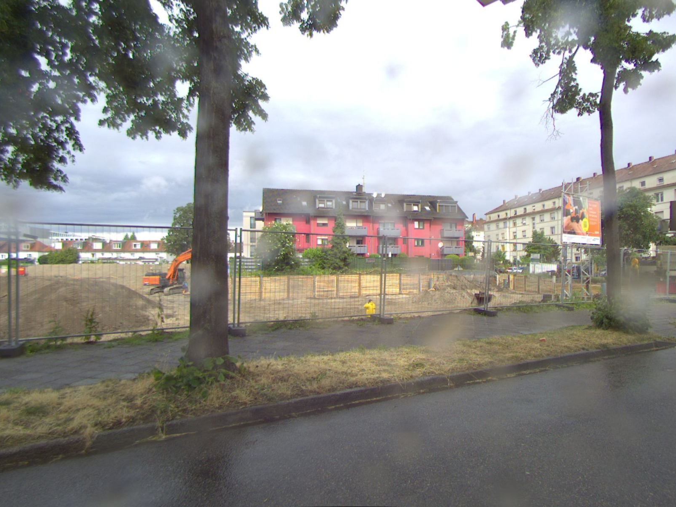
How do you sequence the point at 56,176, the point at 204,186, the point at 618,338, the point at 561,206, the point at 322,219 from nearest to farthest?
the point at 204,186
the point at 56,176
the point at 618,338
the point at 561,206
the point at 322,219

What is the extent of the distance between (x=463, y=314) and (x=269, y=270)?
3745cm

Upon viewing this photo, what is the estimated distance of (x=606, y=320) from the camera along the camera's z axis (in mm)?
8663

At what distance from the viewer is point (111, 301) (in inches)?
1121

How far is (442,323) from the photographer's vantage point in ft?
30.7

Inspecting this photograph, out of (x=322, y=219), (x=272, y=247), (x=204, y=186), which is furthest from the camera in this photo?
(x=322, y=219)

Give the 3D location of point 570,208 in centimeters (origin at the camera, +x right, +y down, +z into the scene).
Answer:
(1004, -188, 1759)

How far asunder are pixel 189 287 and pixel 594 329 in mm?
7756

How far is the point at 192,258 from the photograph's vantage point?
4.69m

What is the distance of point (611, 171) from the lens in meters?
8.90

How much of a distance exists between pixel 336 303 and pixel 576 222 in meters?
21.3

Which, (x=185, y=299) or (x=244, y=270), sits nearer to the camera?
(x=185, y=299)

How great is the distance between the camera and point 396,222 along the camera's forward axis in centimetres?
6882

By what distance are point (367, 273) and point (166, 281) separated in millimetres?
25600

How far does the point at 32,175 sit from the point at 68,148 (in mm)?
554

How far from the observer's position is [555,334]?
774 cm

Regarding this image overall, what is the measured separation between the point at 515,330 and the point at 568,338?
44.8 inches

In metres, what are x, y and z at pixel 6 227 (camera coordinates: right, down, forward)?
(-5.13, -0.38, 6.64)

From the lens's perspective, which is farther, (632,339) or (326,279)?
(326,279)

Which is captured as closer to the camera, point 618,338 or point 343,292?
point 618,338

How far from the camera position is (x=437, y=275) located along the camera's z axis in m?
56.3

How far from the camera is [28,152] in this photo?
5.47m

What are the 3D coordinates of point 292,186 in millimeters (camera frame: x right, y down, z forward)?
(-7586, -10799, 70021)
